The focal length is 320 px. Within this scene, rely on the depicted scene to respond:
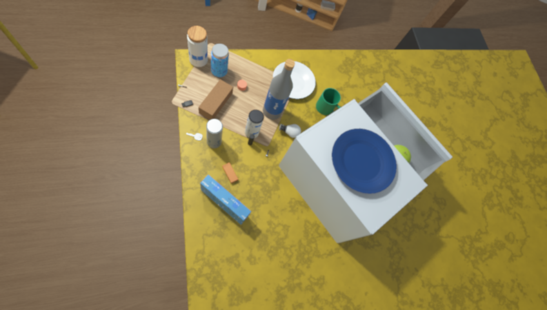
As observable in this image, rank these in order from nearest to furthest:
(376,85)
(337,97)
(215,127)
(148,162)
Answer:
(215,127) → (337,97) → (376,85) → (148,162)

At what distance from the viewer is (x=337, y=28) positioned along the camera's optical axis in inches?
103.32

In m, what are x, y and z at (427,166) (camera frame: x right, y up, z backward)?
(0.533, -0.039, -1.097)

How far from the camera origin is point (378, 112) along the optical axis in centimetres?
114.8

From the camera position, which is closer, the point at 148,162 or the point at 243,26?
the point at 148,162

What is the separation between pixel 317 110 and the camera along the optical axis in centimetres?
126.5

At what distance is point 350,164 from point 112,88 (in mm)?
1781

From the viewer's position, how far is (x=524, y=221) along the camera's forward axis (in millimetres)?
1267

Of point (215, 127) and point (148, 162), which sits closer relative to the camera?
point (215, 127)

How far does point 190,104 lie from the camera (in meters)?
1.17

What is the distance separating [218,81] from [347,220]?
0.67 metres

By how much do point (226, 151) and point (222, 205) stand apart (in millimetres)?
211

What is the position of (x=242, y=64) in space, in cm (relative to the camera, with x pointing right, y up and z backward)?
(-12.6, 36.3, -127.9)

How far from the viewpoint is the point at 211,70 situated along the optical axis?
1217 millimetres

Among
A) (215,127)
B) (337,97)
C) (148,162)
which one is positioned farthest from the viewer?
(148,162)

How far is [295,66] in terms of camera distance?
130.7 centimetres

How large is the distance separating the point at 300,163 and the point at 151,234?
3.959 feet

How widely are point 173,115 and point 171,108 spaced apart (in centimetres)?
5.4

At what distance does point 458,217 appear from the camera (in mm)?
1218

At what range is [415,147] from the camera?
3.600ft

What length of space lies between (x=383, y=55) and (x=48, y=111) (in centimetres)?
195.7

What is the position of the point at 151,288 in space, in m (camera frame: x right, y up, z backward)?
(-0.661, -0.720, -1.711)

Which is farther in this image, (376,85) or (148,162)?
(148,162)
